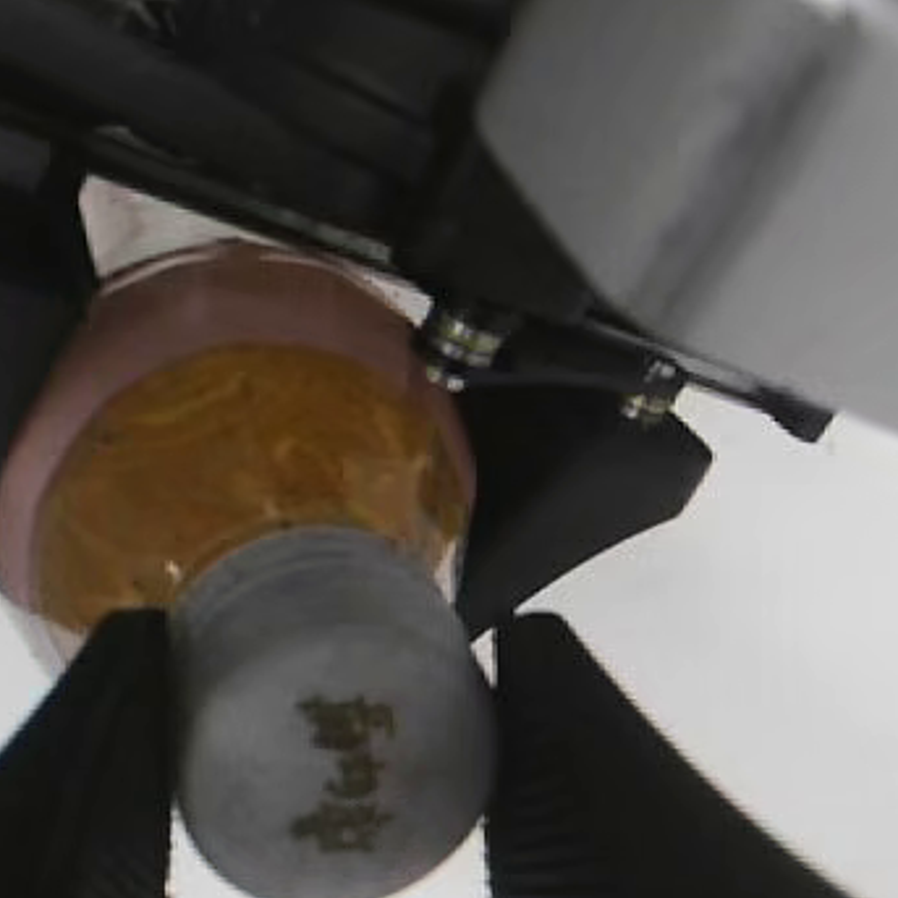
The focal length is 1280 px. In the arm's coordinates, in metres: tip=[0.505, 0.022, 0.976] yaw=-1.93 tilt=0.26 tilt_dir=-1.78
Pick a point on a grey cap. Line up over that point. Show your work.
Grey cap: pixel (333, 692)
Where the gripper would land: (337, 717)
Gap right in the picture: about -0.004 m
Gap up in the picture: about 0.013 m
Picture right, in the arm's axes = (cos(yaw), sin(yaw)) = (cos(-1.93), sin(-1.93)) = (-0.352, -0.936)
Picture up, in the arm's axes = (-sin(yaw), cos(yaw)) = (0.936, -0.352)
Move = gap right * picture right + gap up * picture up = -0.004 * (-0.352, -0.936) + 0.013 * (0.936, -0.352) = (0.014, -0.001) m
Goal = tip + move = (0.505, 0.022) + (0.014, -0.001) = (0.519, 0.021) m
Length of the move = sqrt(0.014^2 + (-0.001)^2) = 0.014 m
Lined up to begin with (within 0.02 m)? 0.014 < 0.02, so yes
